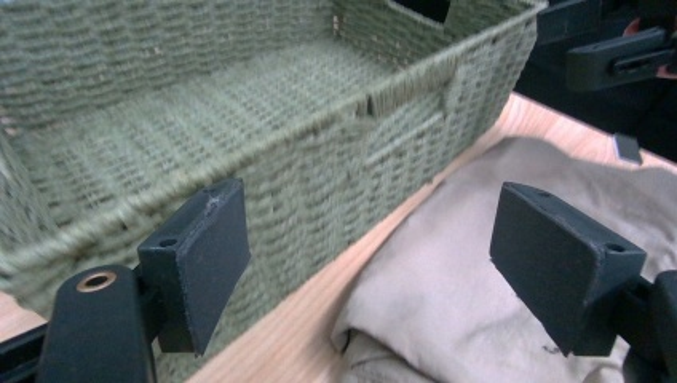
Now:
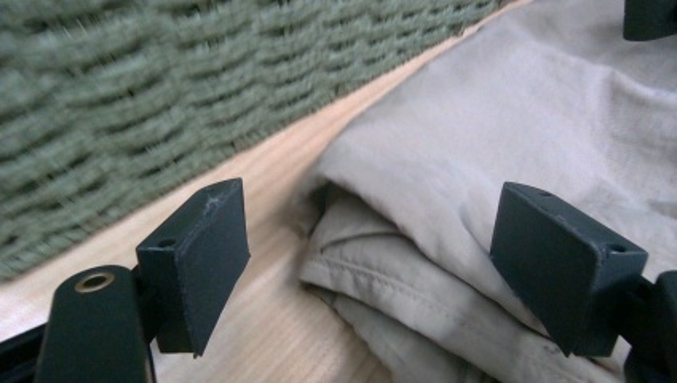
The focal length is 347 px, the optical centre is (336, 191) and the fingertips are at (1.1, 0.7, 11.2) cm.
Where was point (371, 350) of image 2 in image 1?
out of view
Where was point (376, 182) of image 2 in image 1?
[381, 325]
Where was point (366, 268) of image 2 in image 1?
[378, 378]
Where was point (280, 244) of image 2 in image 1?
[322, 359]
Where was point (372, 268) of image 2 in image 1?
[382, 378]
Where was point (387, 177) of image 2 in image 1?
[386, 317]
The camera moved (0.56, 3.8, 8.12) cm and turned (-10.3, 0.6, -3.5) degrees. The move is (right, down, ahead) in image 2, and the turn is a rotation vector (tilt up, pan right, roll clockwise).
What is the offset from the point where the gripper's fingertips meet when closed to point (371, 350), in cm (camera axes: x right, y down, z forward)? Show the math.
In image 1: out of view, so can't triangulate
Estimated depth ≈ 10.1 cm
Right of the camera = (x − centre x) × depth ÷ focal length = (371 − 336) × 10.1 ÷ 347 = 1.0 cm
Down from the camera = (y − centre y) × depth ÷ focal length = (350 − 191) × 10.1 ÷ 347 = 4.6 cm
Offset = (right, down, depth) − fingertips = (1.0, 4.6, 10.1) − (1.1, 0.7, 11.2) = (-0.1, 3.9, -1.1) cm
If I closed now, would that point be between the fingertips? no
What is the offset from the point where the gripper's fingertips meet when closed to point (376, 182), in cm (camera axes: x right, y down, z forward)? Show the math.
In image 1: (381, 325)
Lens distortion: small
With the camera's turn undone = (381, 325) rotated by (10.3, -0.6, 3.5) degrees = (369, 259)
Disparity in y = 259 − 182 = 77 px
Pixels from centre = 259 − 191 = 68 px
Depth = (focal length × move down − pixels from centre × move ahead) ÷ disparity = (347 × 3.8 − 68 × 8.12) ÷ 77 = (1318.6 − 552.16) ÷ 77 = 766.44 ÷ 77 = 10.0 cm
Right of the camera = (x − centre x) × depth ÷ focal length = (376 − 336) × 10.0 ÷ 347 = 1.2 cm
Down from the camera = (y − centre y) × depth ÷ focal length = (182 − 191) × 10.0 ÷ 347 = -0.3 cm
Offset = (right, down, depth) − fingertips = (1.2, -0.3, 10.0) − (1.1, 0.7, 11.2) = (0.1, -1.0, -1.2) cm
If I closed now, would that point be between the fingertips? maybe
